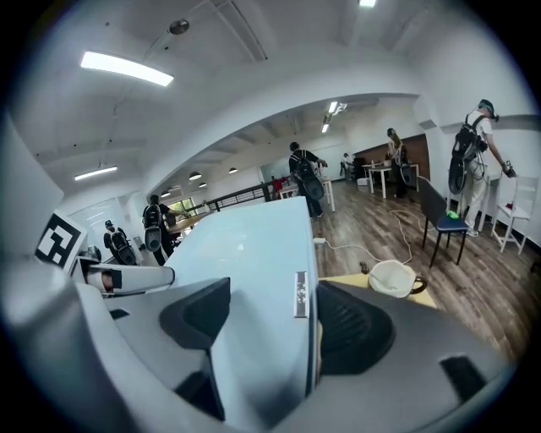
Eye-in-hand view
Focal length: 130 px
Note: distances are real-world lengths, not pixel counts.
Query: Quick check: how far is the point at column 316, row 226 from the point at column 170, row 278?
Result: 2.34 m
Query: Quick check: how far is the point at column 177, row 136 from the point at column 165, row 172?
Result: 1.06 m
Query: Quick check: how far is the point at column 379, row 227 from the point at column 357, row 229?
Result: 0.34 m
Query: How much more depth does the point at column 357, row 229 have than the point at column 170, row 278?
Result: 1.62 m
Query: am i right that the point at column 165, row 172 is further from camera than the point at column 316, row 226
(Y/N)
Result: Y
